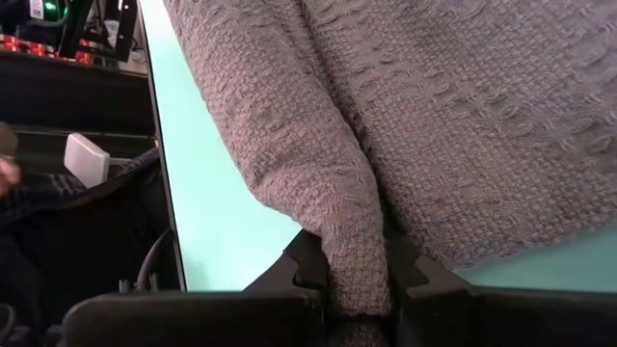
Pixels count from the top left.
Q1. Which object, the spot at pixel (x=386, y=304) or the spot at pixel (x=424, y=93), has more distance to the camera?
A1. the spot at pixel (x=424, y=93)

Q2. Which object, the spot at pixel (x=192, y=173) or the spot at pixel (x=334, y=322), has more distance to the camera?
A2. the spot at pixel (x=192, y=173)

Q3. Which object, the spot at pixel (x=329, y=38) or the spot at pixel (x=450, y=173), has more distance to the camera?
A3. the spot at pixel (x=329, y=38)

